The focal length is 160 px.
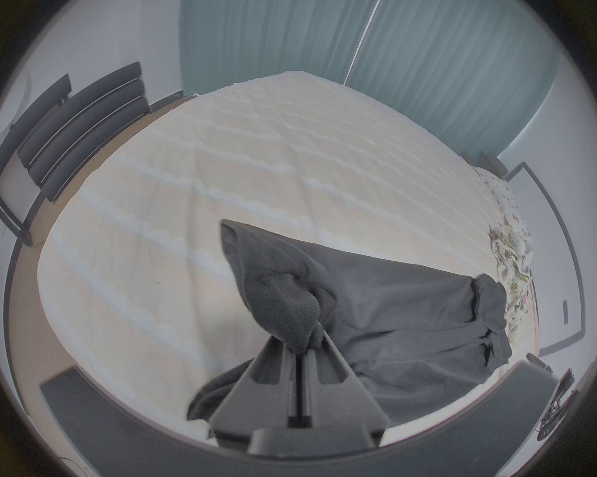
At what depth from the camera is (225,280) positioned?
135mm

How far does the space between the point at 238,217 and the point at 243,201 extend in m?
0.023

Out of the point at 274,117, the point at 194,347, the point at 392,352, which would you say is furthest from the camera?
the point at 274,117

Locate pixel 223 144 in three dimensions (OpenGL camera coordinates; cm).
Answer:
(-12.0, 15.2, -22.4)

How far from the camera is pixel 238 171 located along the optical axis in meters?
0.201

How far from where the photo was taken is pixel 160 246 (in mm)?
131

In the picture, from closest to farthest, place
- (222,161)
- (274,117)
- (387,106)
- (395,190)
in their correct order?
(222,161) < (395,190) < (274,117) < (387,106)

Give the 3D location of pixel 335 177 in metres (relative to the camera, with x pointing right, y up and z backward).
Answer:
(0.059, 0.093, -0.235)

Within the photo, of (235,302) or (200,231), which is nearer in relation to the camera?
(235,302)

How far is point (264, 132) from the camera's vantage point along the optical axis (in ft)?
0.847

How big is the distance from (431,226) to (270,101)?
48.3 centimetres

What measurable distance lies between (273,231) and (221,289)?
0.251 feet

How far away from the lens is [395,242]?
0.671ft

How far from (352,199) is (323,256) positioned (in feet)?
0.358

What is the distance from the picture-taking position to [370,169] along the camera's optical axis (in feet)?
0.898

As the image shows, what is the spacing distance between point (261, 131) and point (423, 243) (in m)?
0.339

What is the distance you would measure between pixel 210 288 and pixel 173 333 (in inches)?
2.05

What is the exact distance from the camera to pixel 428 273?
189 mm

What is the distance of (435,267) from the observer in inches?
8.05

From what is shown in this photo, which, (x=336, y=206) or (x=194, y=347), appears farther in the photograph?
(x=336, y=206)

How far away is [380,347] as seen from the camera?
0.138 metres

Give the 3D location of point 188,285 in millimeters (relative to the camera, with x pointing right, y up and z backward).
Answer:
(-96, -42, -123)

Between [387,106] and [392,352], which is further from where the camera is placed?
[387,106]
